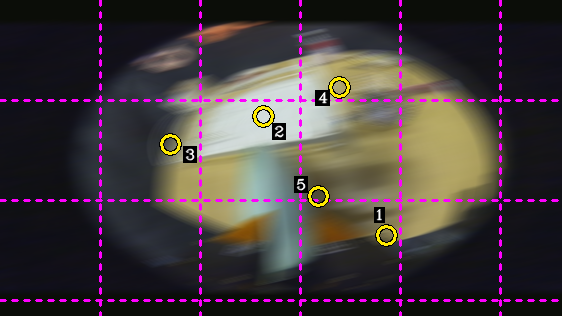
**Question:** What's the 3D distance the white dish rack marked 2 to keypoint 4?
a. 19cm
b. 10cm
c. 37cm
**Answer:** a. 19cm

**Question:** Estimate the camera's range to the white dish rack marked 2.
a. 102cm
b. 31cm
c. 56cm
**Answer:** b. 31cm

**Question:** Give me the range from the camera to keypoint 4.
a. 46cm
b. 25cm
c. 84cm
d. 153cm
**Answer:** b. 25cm

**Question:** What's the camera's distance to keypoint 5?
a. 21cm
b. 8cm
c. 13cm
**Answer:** a. 21cm

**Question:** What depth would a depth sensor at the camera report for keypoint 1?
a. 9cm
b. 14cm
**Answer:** b. 14cm

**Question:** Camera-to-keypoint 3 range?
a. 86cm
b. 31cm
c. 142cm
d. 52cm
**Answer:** a. 86cm

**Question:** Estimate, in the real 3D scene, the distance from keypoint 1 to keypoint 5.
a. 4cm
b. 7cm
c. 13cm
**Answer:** c. 13cm

